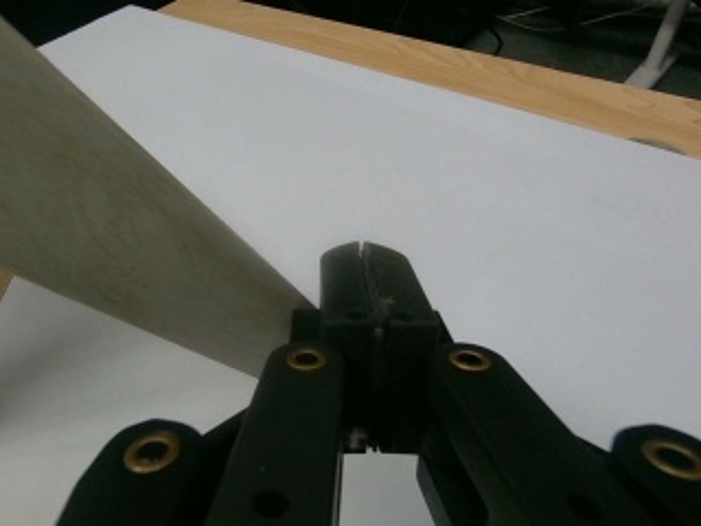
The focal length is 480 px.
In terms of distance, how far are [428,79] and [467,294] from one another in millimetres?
238

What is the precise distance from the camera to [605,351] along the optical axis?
0.675 feet

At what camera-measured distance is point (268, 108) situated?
0.36m

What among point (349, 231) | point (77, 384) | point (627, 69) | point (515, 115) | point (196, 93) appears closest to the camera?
point (77, 384)

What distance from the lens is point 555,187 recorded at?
276mm

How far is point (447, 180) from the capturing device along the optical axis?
0.28 m

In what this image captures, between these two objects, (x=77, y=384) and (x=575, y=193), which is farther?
(x=575, y=193)

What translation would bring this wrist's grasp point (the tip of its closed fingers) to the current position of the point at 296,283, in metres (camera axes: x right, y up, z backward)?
(-0.027, -0.004, -0.129)

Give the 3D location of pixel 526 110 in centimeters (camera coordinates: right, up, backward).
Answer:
(12.9, 11.2, -36.1)

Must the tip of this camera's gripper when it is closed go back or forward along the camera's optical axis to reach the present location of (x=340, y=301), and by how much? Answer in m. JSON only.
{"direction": "back", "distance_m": 0.028}

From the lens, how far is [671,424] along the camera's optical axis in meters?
0.18

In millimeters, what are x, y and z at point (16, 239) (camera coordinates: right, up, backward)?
(-51, 4, -69)

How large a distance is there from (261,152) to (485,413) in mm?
284

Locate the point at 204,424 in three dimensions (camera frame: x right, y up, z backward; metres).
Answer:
(-0.061, -0.067, -0.193)

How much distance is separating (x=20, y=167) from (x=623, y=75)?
1756 millimetres

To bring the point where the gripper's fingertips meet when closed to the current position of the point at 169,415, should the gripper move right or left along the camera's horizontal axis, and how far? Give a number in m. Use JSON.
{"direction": "left", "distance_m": 0.077}

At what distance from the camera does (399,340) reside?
78 millimetres

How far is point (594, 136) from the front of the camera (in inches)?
11.95

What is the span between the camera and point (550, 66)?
5.131ft

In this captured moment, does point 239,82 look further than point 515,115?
Yes

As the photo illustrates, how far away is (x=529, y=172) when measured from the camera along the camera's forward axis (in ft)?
0.94

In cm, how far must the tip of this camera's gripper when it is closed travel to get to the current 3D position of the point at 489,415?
5.6

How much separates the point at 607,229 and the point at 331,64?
0.25 meters

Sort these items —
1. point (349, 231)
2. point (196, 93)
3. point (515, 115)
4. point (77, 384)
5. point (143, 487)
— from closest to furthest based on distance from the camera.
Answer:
point (143, 487), point (77, 384), point (349, 231), point (515, 115), point (196, 93)

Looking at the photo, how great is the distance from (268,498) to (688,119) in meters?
0.40

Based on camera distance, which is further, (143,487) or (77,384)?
(77,384)

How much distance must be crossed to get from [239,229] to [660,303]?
0.689ft
